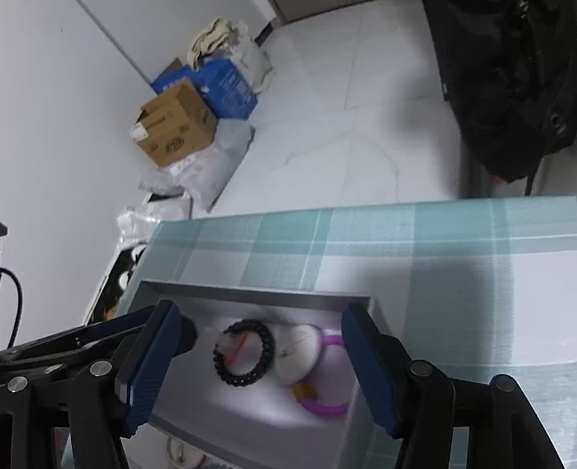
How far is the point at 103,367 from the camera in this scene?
68mm

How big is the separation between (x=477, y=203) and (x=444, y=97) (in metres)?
0.84

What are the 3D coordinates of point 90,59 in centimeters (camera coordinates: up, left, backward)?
(68.1, 75.1, -86.5)

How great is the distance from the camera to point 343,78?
1.19m

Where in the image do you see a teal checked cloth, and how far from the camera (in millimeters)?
[453, 257], 191 millimeters

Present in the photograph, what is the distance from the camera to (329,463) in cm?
14.5

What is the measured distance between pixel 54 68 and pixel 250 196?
88.0 centimetres

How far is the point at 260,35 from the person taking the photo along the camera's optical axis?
1.92 m

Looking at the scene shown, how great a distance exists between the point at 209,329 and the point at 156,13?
1554 millimetres

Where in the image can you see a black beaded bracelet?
(244, 352)

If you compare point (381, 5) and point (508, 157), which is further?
point (381, 5)

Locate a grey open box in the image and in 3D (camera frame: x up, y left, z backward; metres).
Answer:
(253, 293), at (-0.034, 0.020, -0.177)

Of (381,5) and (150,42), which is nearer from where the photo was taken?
(150,42)

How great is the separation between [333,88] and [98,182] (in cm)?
100.5

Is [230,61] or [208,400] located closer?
[208,400]

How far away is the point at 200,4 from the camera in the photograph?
4.497 ft

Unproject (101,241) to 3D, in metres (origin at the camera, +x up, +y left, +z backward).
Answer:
(-0.032, 0.686, -0.985)

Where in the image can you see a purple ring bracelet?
(326, 402)

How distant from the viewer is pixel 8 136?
638 mm

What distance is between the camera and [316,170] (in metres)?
0.94

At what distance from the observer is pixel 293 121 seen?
1149mm
